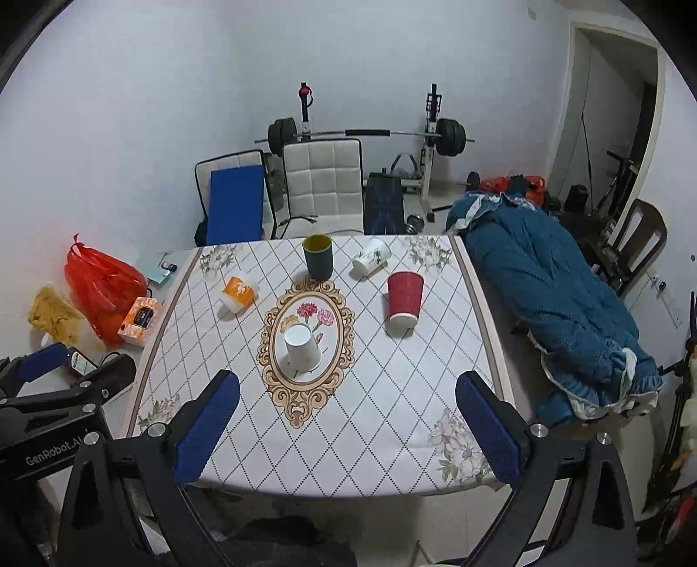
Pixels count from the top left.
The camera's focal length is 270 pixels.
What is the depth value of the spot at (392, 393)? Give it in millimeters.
493 mm
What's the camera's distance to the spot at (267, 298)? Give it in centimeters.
66.0 cm
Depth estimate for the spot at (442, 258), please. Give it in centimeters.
72.9 cm
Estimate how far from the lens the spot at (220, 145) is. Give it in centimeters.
136.9 cm
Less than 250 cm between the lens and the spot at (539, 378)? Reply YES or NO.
YES
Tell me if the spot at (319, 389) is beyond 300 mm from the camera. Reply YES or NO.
YES
